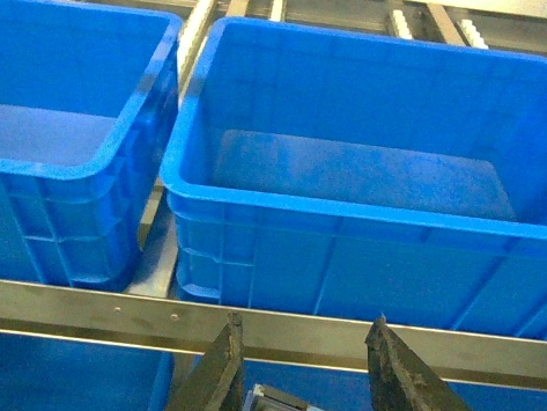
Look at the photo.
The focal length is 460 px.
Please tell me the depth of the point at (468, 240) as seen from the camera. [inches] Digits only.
14
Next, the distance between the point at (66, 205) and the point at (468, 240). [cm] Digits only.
32
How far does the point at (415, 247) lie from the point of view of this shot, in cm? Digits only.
37
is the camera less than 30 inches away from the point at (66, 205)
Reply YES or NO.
YES
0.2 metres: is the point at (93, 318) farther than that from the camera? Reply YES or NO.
YES
